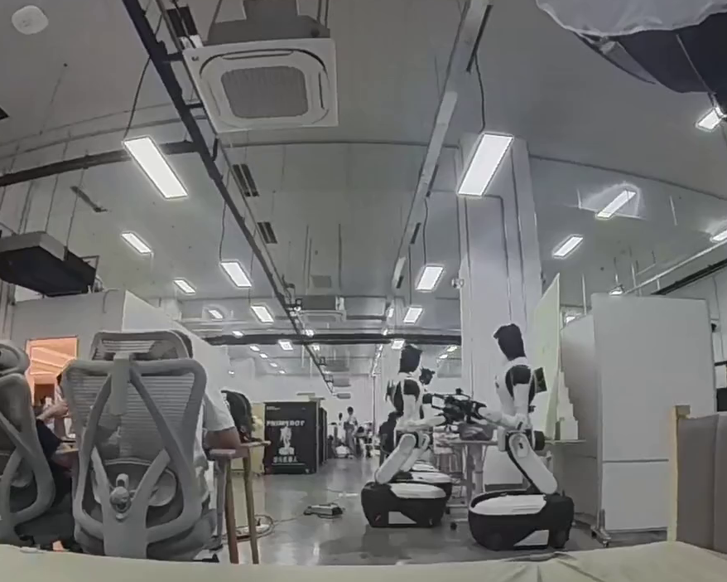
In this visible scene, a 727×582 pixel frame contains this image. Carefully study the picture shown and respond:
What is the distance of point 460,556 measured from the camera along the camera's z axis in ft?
8.43

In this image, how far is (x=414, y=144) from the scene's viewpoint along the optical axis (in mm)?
6624

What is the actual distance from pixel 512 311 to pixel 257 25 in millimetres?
4659

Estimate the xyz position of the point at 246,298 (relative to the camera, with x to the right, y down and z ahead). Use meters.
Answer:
(-2.078, 0.076, 8.334)

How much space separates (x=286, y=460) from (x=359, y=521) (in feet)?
11.93

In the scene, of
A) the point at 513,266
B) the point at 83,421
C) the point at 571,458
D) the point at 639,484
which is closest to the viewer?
the point at 83,421

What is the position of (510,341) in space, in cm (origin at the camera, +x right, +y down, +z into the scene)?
(101.8, 32.2, 317.3)

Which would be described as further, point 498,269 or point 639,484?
point 498,269

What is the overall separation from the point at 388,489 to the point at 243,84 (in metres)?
3.31

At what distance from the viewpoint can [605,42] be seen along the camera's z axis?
109.6 centimetres

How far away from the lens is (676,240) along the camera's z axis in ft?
23.55

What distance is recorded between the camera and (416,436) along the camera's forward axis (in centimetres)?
377.8

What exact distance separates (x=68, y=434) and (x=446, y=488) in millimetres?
3225

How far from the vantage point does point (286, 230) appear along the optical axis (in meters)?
8.02

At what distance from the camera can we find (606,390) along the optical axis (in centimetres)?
294.9

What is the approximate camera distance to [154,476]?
1.30m

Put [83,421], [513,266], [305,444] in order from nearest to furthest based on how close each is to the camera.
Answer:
[83,421]
[513,266]
[305,444]

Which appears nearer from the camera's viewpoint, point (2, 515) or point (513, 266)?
point (2, 515)

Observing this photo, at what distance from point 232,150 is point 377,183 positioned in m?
2.20

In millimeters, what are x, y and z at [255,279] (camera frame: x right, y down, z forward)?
(-1894, -240, 8290)

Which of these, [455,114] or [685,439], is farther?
[455,114]

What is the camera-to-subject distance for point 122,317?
21.069 ft

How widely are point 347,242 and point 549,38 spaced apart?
4.70 m
